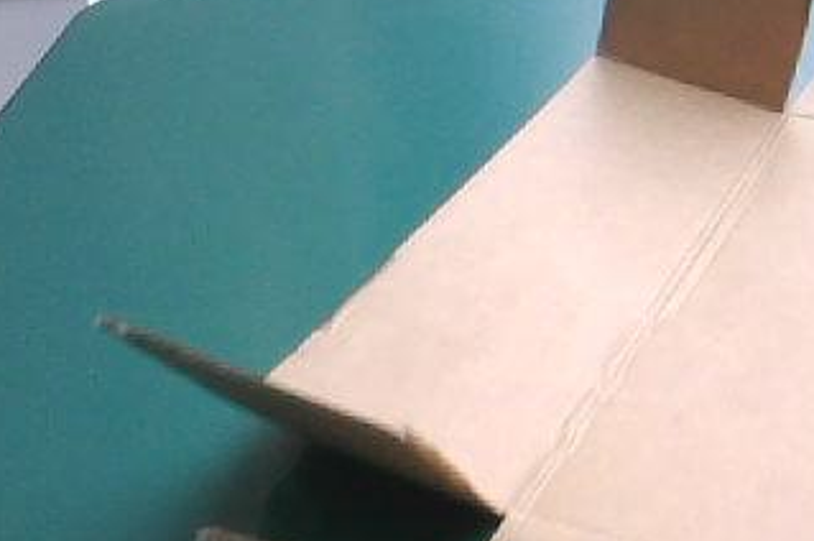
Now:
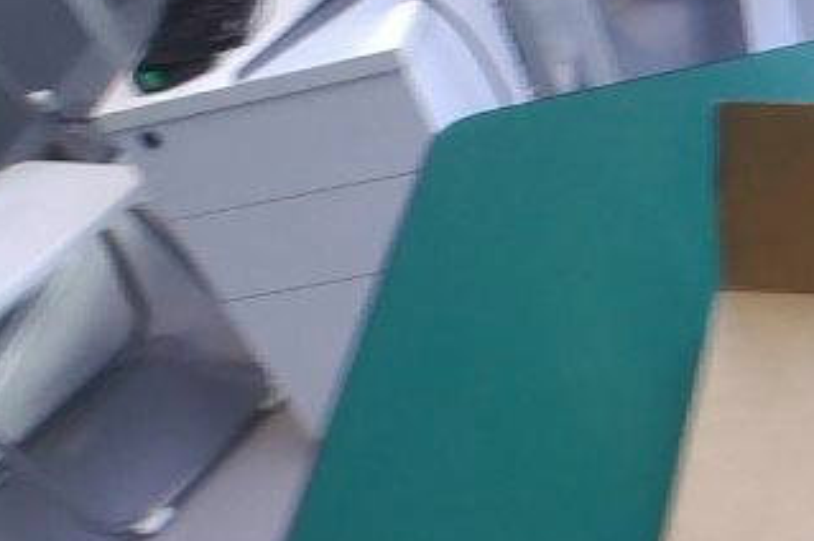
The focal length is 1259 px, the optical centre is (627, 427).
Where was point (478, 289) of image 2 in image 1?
[107, 149]
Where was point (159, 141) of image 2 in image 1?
out of view
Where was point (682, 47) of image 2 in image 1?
hidden
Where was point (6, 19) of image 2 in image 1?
out of view
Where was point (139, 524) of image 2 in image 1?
out of view
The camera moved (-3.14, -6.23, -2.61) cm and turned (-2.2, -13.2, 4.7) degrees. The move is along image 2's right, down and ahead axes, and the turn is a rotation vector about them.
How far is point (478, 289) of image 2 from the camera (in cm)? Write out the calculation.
In image 1: (107, 149)
Lens distortion: small
Without the rotation = (107, 149) rotated by (2.2, 13.2, -4.7) degrees = (398, 148)
Disparity in y = 148 − 289 = -141 px
Pixels from centre = 148 − 427 = -279 px
Depth = (focal length × move down − pixels from centre × move ahead) / disparity = (1259 × (-6.23) − (-279) × (-2.61)) / (-141) = (-7843.57 − 728.19) / (-141) = -8571.76 / (-141) = 60.8 cm
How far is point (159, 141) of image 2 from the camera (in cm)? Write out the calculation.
In image 1: out of view, so can't triangulate
Depth ≈ 143.7 cm
